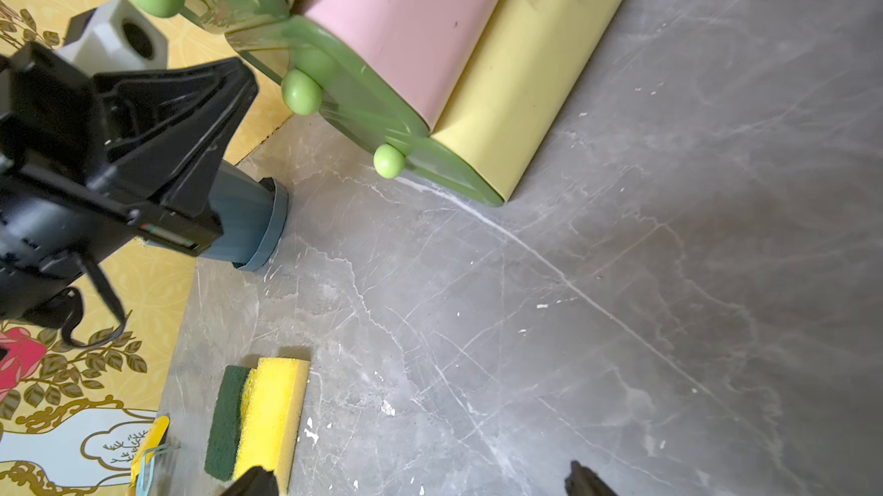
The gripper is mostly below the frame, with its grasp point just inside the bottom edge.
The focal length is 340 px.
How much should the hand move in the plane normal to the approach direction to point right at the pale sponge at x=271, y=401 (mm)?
139 to the left; 151 down

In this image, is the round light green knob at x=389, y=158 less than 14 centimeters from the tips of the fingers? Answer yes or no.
no

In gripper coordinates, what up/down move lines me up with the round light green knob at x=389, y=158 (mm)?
60 up

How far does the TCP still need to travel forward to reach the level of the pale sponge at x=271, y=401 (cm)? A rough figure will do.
19

